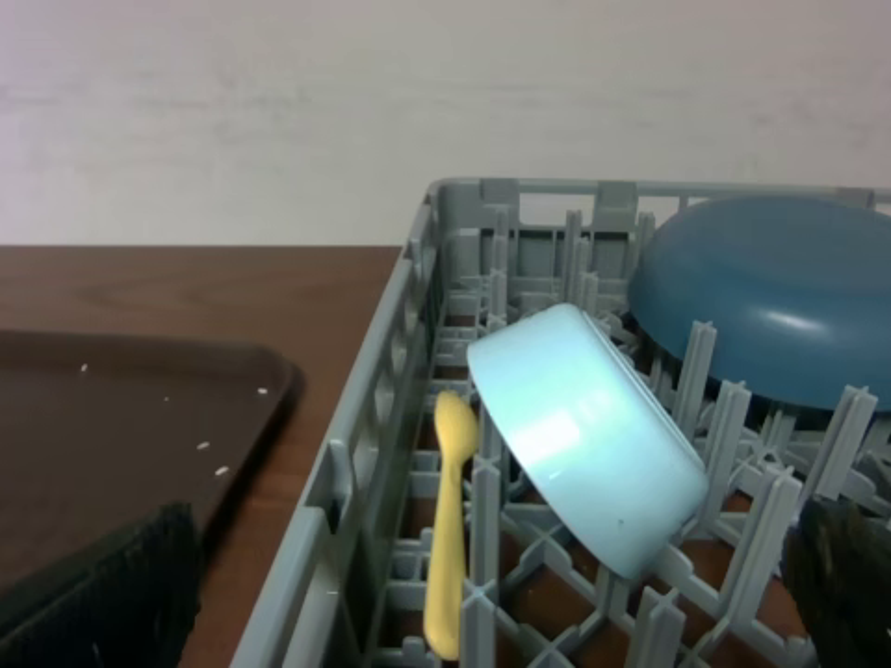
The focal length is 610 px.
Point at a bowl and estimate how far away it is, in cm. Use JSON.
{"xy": [598, 446], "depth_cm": 20.7}
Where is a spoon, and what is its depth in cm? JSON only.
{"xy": [455, 420], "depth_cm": 32.5}
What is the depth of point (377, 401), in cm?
27.2
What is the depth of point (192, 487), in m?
0.327
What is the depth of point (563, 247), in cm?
50.1
